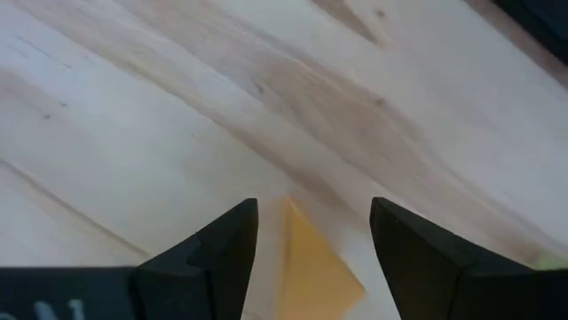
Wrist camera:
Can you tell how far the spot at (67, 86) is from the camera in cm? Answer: 10.9 cm
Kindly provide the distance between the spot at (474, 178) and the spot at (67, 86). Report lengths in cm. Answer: 17.5 cm
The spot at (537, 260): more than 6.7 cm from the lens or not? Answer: yes
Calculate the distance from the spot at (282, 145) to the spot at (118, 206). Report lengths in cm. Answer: 7.1 cm
